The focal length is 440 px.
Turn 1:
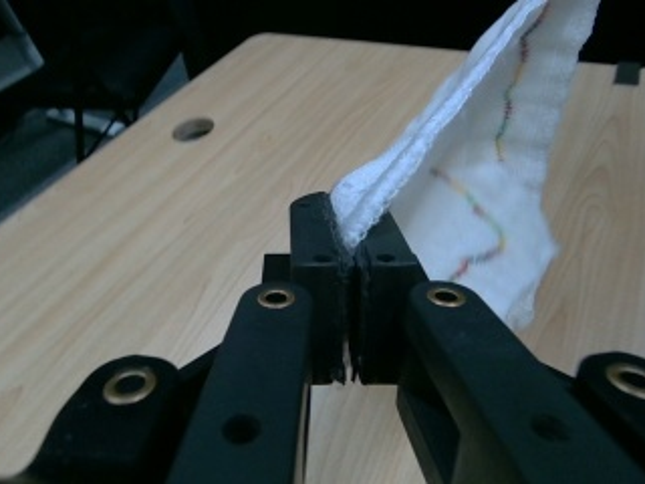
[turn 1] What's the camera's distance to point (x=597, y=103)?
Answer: About 43.3 centimeters from the camera.
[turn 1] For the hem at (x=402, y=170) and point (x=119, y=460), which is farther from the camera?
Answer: The hem at (x=402, y=170) is deeper.
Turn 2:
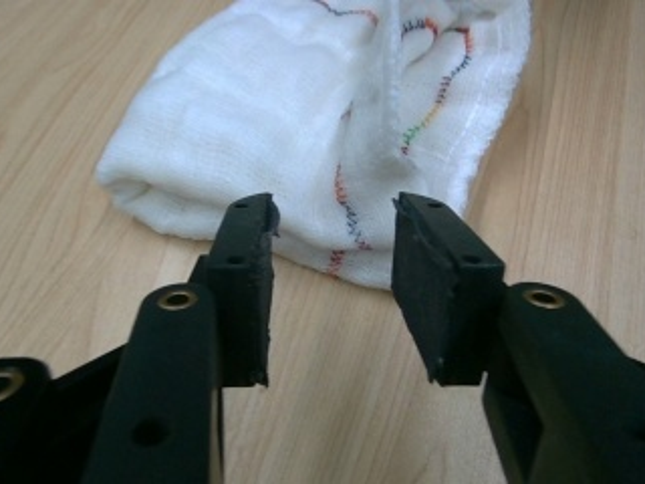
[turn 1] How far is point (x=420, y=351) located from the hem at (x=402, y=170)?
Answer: Estimated: 4.5 centimeters.
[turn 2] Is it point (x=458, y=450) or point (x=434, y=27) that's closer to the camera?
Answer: Point (x=458, y=450) is closer.
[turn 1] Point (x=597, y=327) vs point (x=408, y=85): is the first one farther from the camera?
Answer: No
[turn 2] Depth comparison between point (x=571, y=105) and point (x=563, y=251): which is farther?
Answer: It's point (x=571, y=105).
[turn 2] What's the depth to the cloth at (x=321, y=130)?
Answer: 15.8 centimeters or so.
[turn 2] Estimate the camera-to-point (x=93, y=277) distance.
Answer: Estimated at 16.8 centimeters.
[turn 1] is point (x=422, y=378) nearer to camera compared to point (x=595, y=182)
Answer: Yes
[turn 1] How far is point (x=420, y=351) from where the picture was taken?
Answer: It's 7.1 centimeters away.
